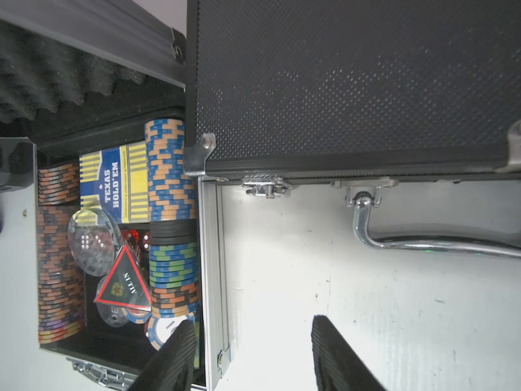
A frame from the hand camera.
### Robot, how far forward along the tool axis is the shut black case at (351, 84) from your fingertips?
Around 5.0 centimeters to go.

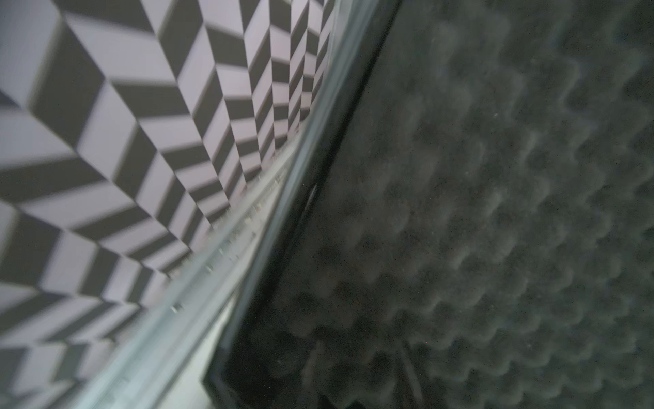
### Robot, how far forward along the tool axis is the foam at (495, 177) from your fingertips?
Around 3.4 centimeters to go.

